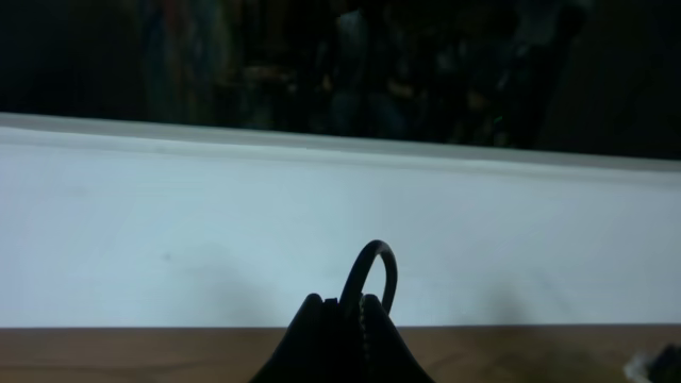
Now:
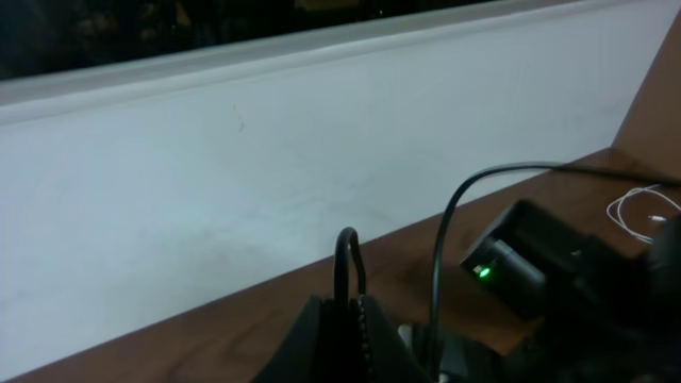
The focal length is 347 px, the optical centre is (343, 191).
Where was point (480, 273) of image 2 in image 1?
moved
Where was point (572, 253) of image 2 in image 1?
moved
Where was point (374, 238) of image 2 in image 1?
[457, 326]
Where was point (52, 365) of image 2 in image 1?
[188, 330]
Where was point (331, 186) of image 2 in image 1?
[440, 268]
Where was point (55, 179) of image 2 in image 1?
[265, 201]
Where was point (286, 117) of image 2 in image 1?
[429, 205]
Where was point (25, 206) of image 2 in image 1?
[238, 213]
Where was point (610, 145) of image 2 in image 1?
out of view
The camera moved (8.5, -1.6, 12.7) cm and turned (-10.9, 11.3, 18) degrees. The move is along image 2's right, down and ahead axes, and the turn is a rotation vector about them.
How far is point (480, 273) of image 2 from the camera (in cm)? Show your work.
Same point in image 1: it moved, so can't triangulate
Depth ≈ 23.6 cm
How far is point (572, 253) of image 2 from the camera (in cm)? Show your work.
Same point in image 1: it moved, so can't triangulate
Depth ≈ 21.6 cm
